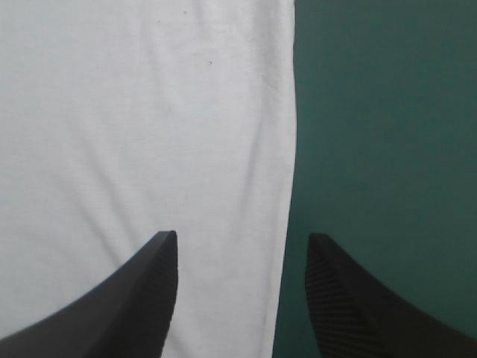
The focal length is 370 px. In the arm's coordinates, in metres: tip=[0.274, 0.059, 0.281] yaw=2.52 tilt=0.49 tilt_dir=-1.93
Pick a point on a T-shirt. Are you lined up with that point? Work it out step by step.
T-shirt: at (134, 112)
Going straight down, the gripper lands at: (268, 223)
Gap right in the image: about -0.123 m
Gap up in the image: about 0.096 m
Image right, in the arm's axes = (cos(yaw), sin(yaw)) = (cos(2.52), sin(2.52)) = (-0.813, 0.582)
Image up, in the arm's axes = (-sin(yaw), cos(yaw)) = (-0.582, -0.813)
Move = gap right * image right + gap up * image up = -0.123 * (-0.813, 0.582) + 0.096 * (-0.582, -0.813) = (0.044, -0.150) m
New position = tip + move = (0.274, 0.059) + (0.044, -0.150) = (0.318, -0.091) m
Distance to move = sqrt(0.044^2 + (-0.150)^2) = 0.156 m
Lined up (within 0.02 m)? 0.156 >= 0.02, so no
